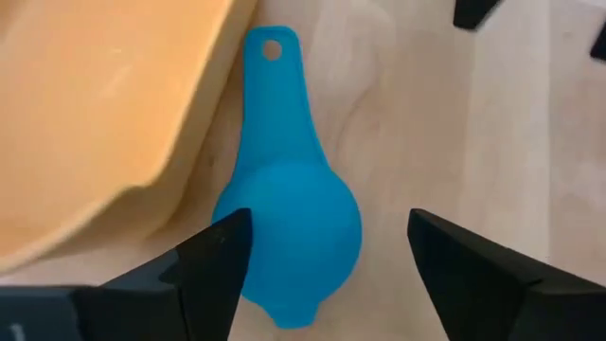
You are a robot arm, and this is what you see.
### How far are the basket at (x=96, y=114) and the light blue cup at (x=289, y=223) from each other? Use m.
0.11 m

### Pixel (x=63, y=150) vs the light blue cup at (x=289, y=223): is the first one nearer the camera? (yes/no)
no

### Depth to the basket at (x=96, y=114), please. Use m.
0.14 m

